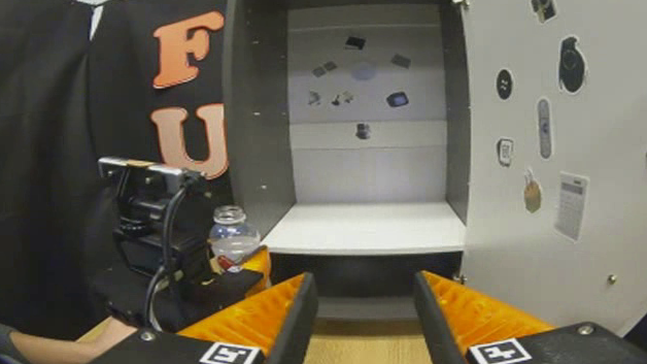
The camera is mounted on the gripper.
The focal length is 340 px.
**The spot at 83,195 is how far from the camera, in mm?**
927 mm

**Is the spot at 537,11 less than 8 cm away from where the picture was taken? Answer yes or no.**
no

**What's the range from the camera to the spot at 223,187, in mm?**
1113 mm

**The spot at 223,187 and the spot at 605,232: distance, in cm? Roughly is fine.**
110 cm

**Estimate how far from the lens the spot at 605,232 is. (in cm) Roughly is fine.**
14 cm

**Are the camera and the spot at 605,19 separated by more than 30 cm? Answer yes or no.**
no

